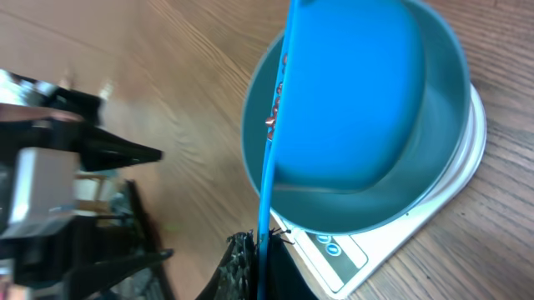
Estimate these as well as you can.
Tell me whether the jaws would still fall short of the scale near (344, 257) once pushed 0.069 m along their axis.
Yes.
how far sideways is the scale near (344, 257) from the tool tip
Right: 0.072 m.
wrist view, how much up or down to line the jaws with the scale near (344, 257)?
Down: 0.122 m.
